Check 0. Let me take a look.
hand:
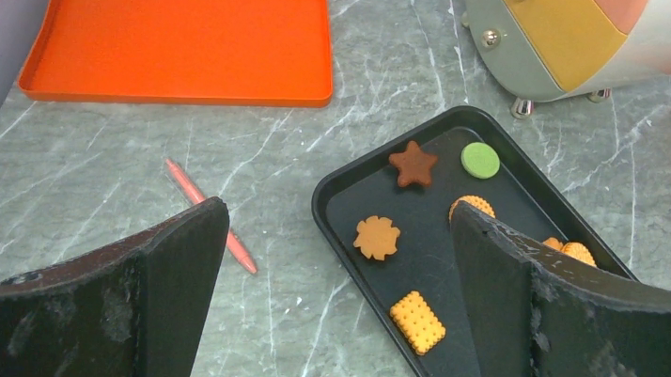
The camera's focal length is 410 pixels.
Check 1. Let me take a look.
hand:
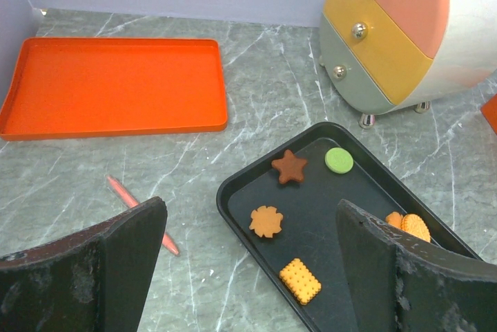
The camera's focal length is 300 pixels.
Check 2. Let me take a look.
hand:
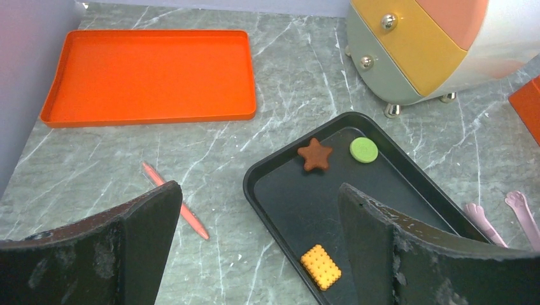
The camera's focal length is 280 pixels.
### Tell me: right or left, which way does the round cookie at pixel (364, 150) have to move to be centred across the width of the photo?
Left

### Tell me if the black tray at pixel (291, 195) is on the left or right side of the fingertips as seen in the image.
Right

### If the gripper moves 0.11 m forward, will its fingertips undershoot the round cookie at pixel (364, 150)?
Yep

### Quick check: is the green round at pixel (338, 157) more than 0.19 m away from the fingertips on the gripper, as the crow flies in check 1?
Yep

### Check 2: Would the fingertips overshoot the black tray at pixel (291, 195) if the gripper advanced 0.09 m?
Nope

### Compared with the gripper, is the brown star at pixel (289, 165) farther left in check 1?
Nope

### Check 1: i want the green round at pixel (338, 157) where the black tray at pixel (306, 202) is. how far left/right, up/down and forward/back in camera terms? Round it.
Left 0.06 m; down 0.07 m; back 0.04 m

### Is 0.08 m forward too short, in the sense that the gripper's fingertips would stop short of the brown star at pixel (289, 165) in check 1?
Yep

